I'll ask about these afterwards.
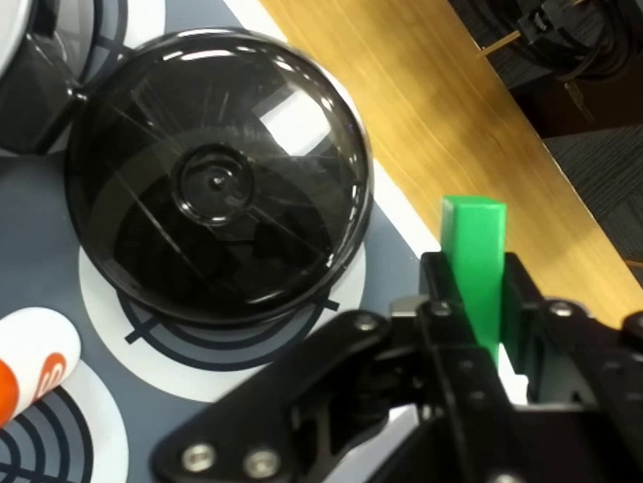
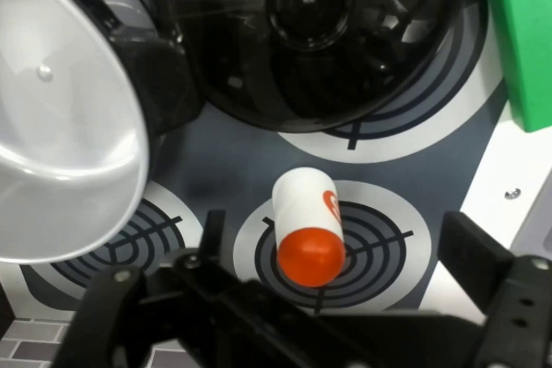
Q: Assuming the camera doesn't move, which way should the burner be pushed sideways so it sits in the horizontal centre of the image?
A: left
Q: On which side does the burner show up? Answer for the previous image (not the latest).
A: left
